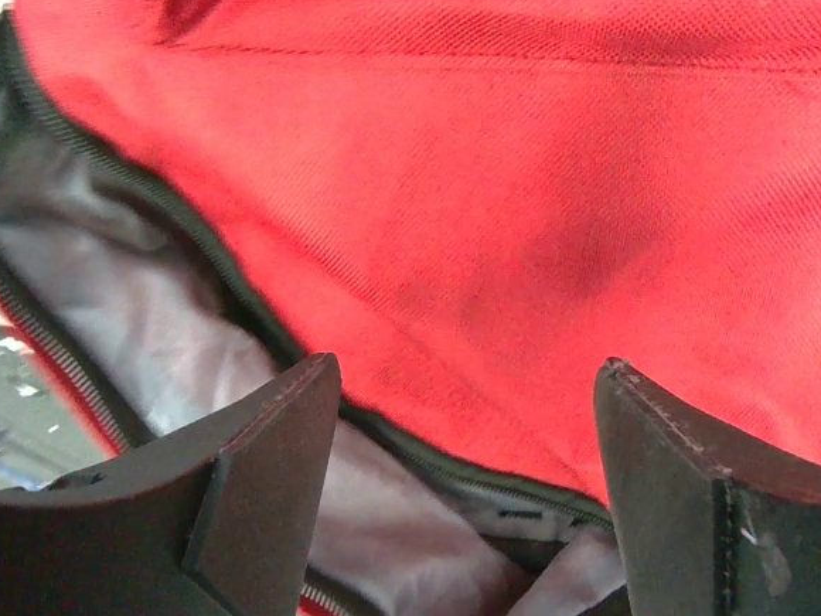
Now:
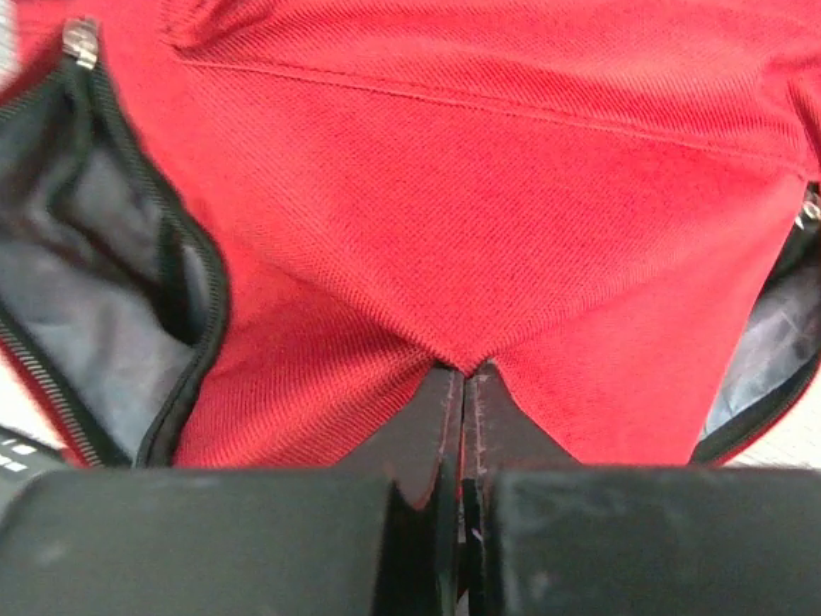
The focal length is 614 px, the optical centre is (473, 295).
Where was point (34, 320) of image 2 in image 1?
[62, 304]
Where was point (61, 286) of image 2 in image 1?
[92, 267]
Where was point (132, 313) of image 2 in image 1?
[166, 293]
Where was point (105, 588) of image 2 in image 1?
on the gripper
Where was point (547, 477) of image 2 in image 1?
on the gripper
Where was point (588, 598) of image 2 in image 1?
on the gripper
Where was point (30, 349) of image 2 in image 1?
[54, 338]
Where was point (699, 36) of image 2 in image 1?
out of view
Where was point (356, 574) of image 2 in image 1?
on the gripper
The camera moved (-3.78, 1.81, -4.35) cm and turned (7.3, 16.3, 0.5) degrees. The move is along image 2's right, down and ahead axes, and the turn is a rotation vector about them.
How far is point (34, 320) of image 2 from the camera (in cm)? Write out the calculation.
Same point in image 1: (62, 304)
Lens distortion: small
Corrected for the turn = (62, 304) rotated by (-7.3, -16.3, -0.5) degrees = (-269, 404)
Disparity in x = -269 − 34 = -303 px
Pixels from centre = -269 − 473 = -742 px
Depth = (focal length × move right − pixels from centre × move ahead) ÷ disparity = (614 × (-3.78) − (-742) × (-4.35)) ÷ (-303) = (-2320.92 − 3227.7) ÷ (-303) = -5548.62 ÷ (-303) = 18.3 cm
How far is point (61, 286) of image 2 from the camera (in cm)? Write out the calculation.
Same point in image 1: (92, 267)
Lens distortion: small
Corrected for the turn = (92, 267) rotated by (-7.3, -16.3, -0.5) degrees = (-214, 354)
Disparity in x = -214 − 61 = -275 px
Pixels from centre = -214 − 473 = -687 px
Depth = (focal length × move right − pixels from centre × move ahead) ÷ disparity = (614 × (-3.78) − (-687) × (-4.35)) ÷ (-275) = (-2320.92 − 2988.45) ÷ (-275) = -5309.37 ÷ (-275) = 19.3 cm
